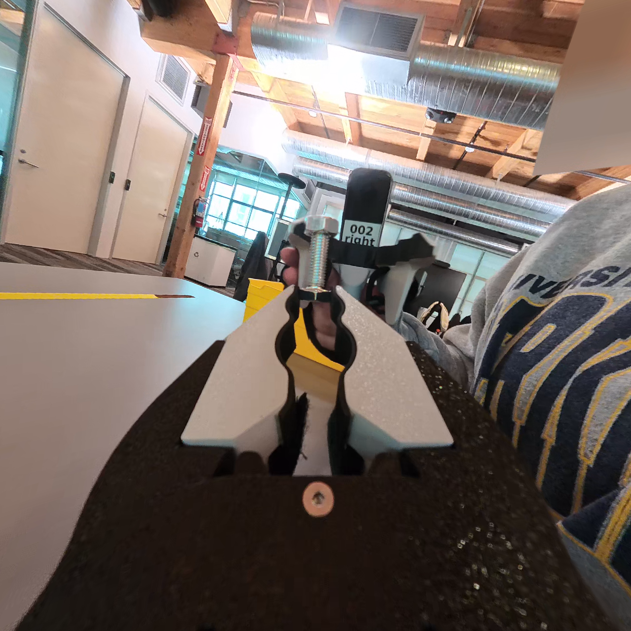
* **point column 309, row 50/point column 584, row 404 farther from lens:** Point column 309, row 50
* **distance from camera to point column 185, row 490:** 5 cm
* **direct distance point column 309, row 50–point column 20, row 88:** 288 cm
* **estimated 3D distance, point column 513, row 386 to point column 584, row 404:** 5 cm
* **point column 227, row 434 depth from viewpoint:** 6 cm
